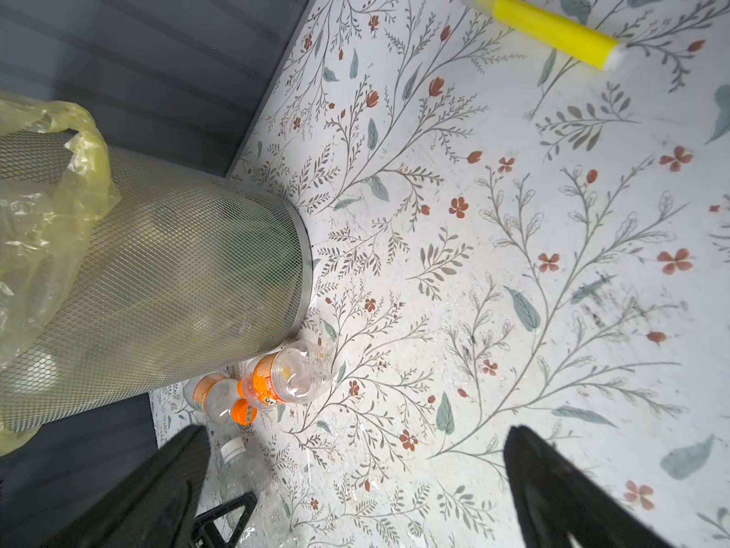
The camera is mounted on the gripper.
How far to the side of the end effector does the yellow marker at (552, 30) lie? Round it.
Right 13 cm
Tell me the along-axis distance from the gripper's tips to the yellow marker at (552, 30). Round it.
About 19 cm
